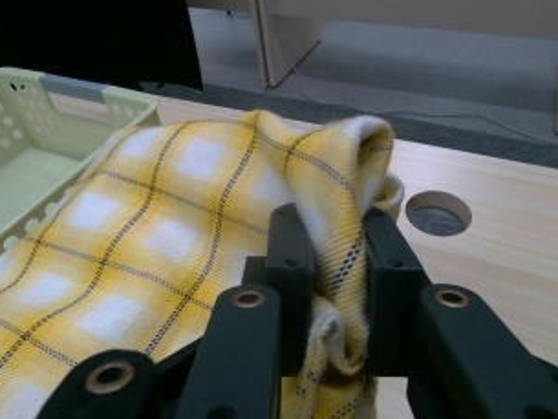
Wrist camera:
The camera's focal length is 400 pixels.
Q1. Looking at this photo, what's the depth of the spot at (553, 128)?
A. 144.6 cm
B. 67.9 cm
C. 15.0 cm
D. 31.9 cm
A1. A.

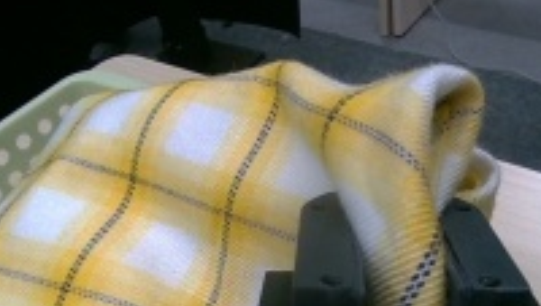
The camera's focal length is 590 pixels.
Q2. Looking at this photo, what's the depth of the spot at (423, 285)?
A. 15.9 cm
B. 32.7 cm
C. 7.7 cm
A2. C.

